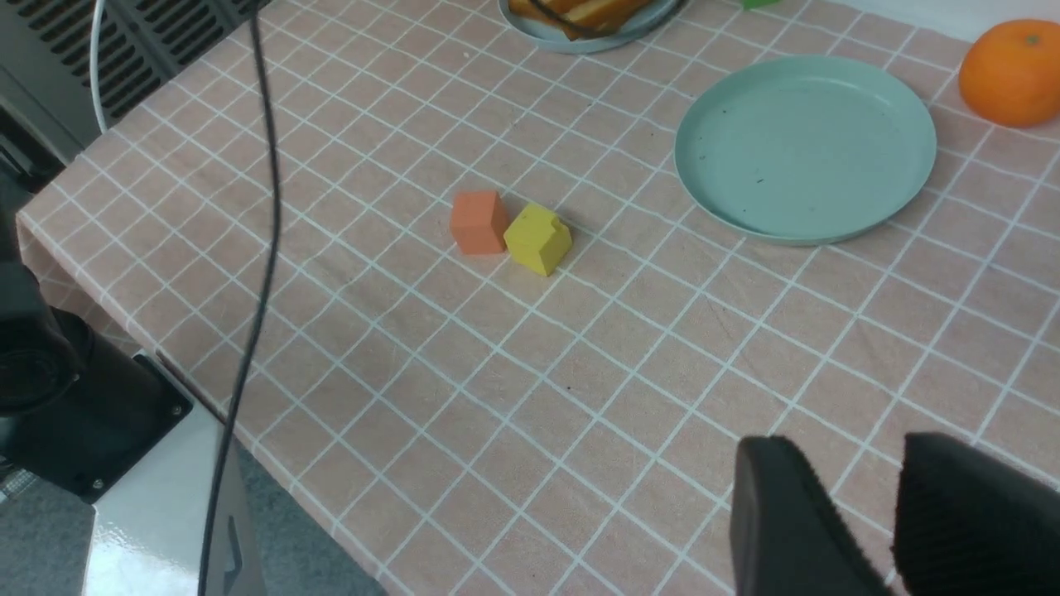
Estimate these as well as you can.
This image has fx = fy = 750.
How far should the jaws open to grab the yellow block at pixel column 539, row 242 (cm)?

Roughly 4.5 centimetres.

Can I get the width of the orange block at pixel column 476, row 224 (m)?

Roughly 0.047 metres.

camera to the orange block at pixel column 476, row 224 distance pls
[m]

Roughly 0.573 metres.

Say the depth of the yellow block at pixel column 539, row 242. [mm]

Roughly 552 millimetres.

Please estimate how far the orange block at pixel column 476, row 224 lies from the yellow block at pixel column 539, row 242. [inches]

Roughly 2.2 inches.

